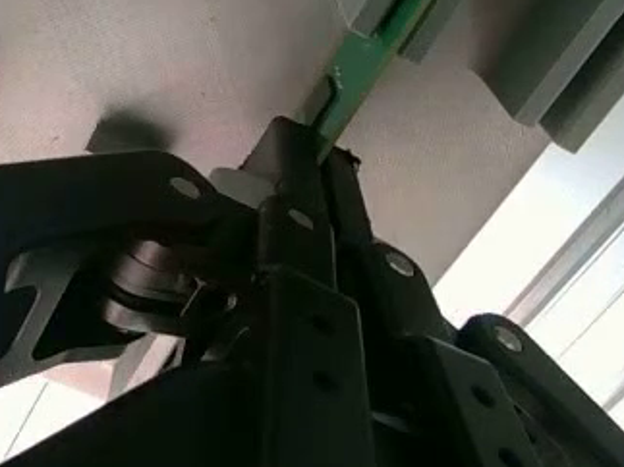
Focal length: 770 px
* **distance camera to point (578, 427):** 11.2 cm
* **point (483, 174)-point (248, 0) closer to camera:** point (248, 0)
* **point (263, 58) camera depth:** 15.8 cm
